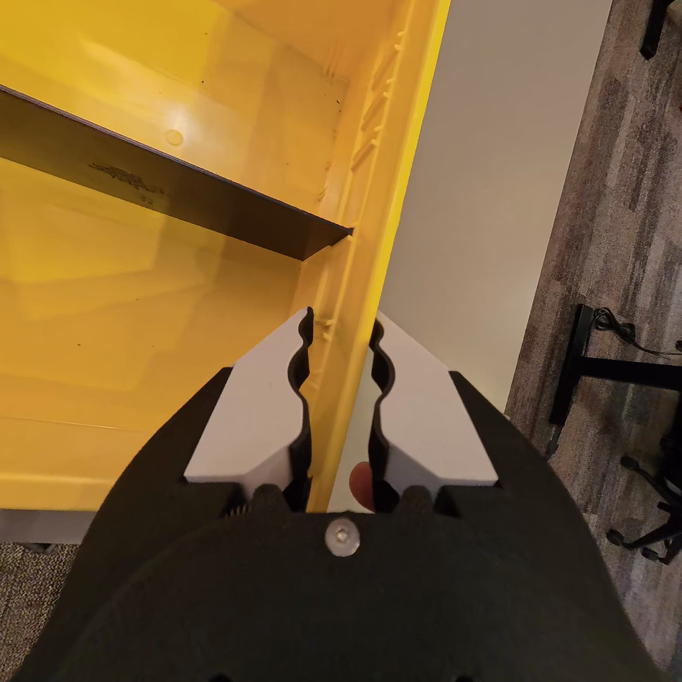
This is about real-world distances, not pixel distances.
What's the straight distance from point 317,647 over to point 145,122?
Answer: Roughly 235 millimetres.
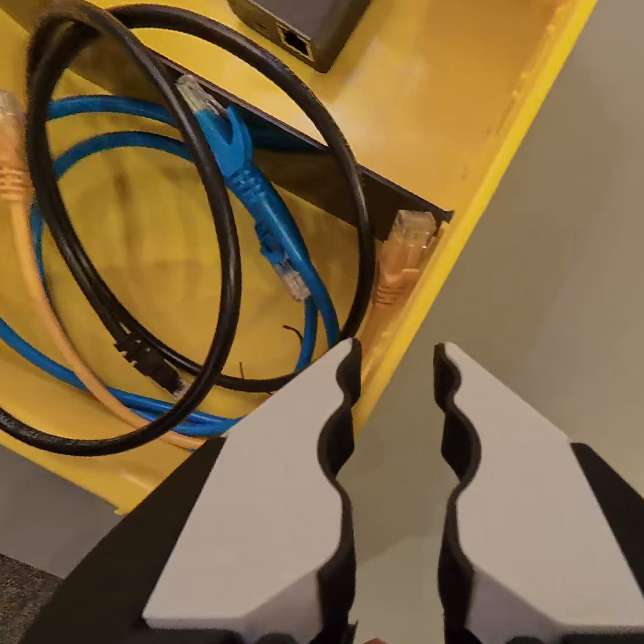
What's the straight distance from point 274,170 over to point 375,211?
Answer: Roughly 49 millimetres.
